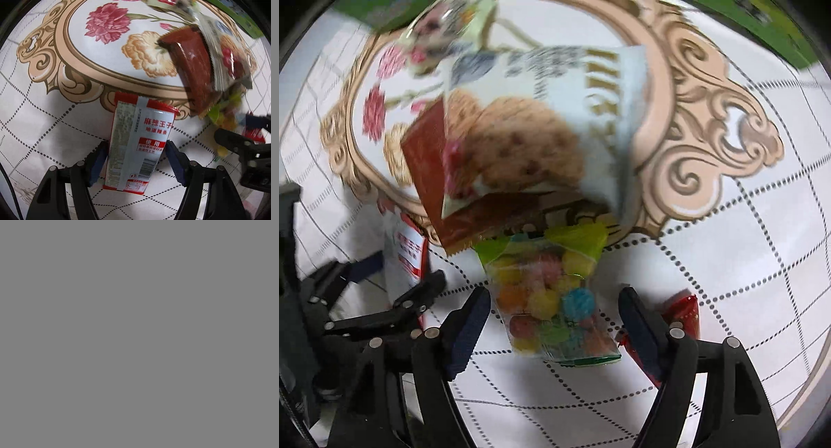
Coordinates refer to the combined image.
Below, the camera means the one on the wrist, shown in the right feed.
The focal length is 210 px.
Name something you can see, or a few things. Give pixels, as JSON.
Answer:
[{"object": "candy bag", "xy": [551, 303]}, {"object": "red wrapper", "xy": [682, 316]}, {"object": "white cookie bag", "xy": [555, 114]}]

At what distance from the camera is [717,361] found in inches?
2.23

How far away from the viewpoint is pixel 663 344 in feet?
0.223
